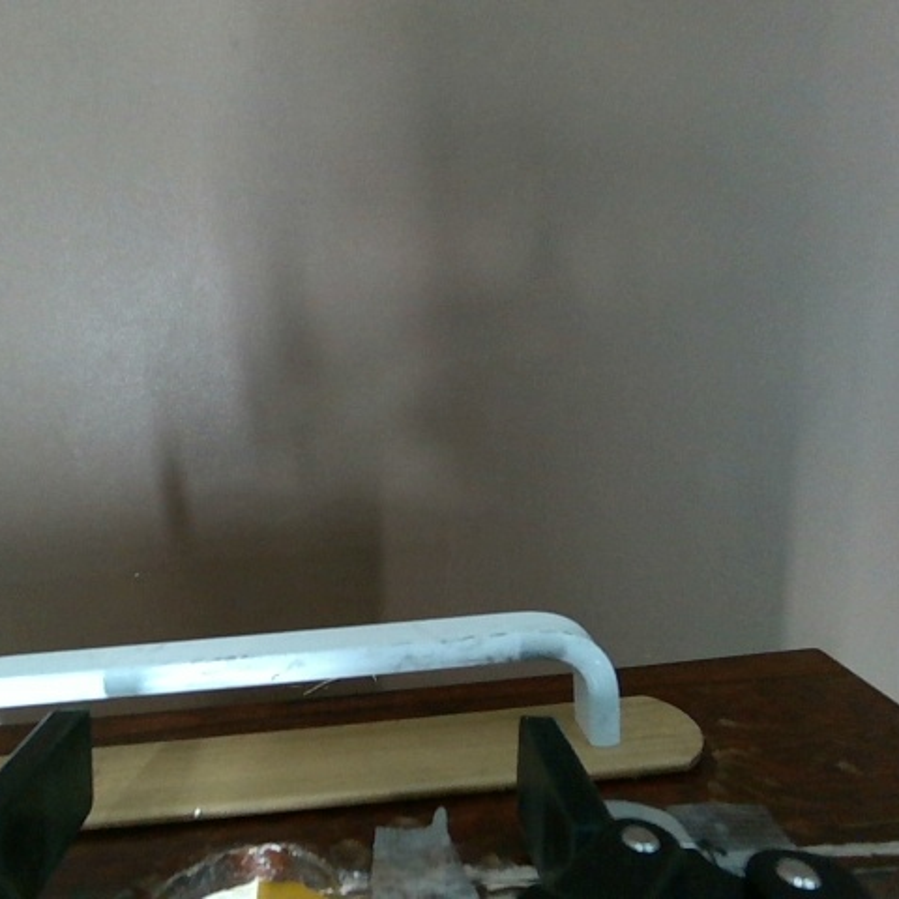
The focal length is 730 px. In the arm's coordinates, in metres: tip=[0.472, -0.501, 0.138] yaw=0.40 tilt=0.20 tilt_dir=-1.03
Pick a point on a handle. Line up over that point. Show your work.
Handle: pixel (253, 665)
Spot straight below the gripper: (317, 506)
Offset right in the image ≈ -0.011 m
Offset up in the image ≈ 0.015 m (as if seen from straight overhead; perspective puts the point's pixel below the landing spot)
Image right, in the arm's axes = (cos(yaw), sin(yaw)) = (cos(0.40), sin(0.40)) = (0.921, 0.389)
Image up, in the arm's axes = (-sin(yaw), cos(yaw)) = (-0.389, 0.921)
Move = offset right × image right + offset up × image up = -0.011 × (0.921, 0.389) + 0.015 × (-0.389, 0.921) = (-0.016, 0.010) m
Target = tip + move = (0.472, -0.501) + (-0.016, 0.010) = (0.456, -0.491) m
Distance to move = √((-0.016)² + 0.010²) = 0.019 m
Lined up to begin with (within 0.02 m)? 0.019 < 0.02, so yes
